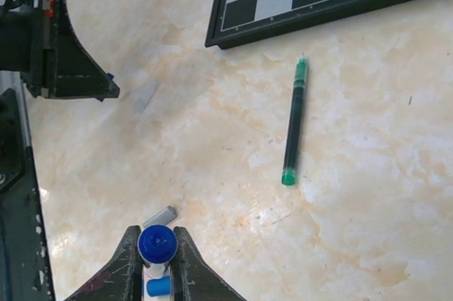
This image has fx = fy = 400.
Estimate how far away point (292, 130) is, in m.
0.321
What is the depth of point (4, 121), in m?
0.573
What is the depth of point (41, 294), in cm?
42.1
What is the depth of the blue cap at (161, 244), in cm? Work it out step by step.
Actual span ≈ 1.2 cm
Endpoints: (138, 244), (177, 244)
Apparent span = 177 - 138 = 39 px
Depth = focal length × actual span / apparent span = 400 × 1.2 / 39 = 12.3 cm
